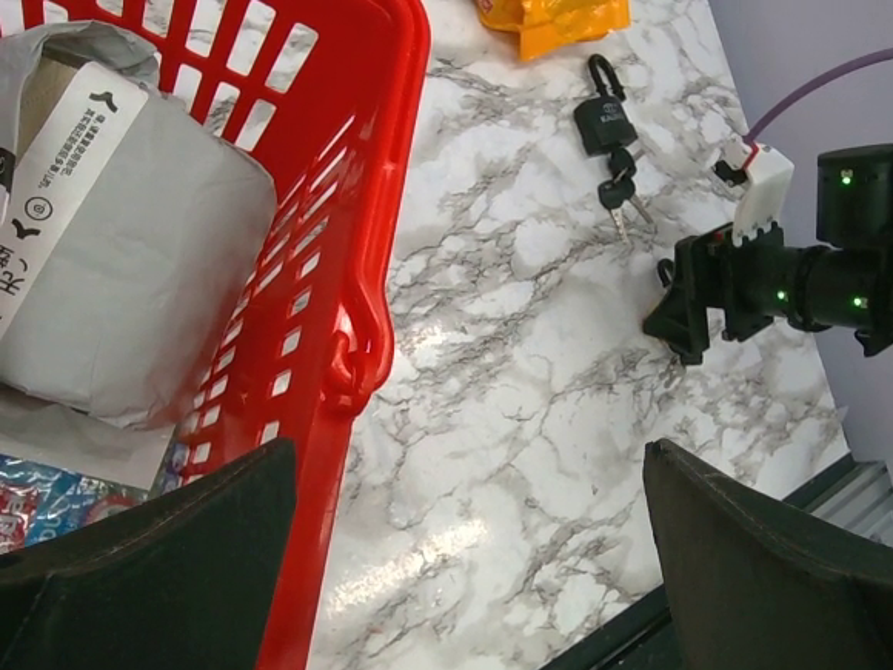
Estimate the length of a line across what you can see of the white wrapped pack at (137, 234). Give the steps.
Real span ≈ 14.6 cm
Edge pixels: (137, 37), (137, 428)
Apparent span = 428 − 37 = 391 px
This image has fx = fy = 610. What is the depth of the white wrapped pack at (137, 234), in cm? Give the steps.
Depth = focal length × real span ÷ apparent span = 610 × 14.6 ÷ 391 = 22.8 cm
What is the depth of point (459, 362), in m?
0.481
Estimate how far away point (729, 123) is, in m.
0.734
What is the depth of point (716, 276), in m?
0.497
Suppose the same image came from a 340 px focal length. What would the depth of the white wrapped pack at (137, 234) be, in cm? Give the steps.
Depth = focal length × real span ÷ apparent span = 340 × 14.6 ÷ 391 = 12.7 cm
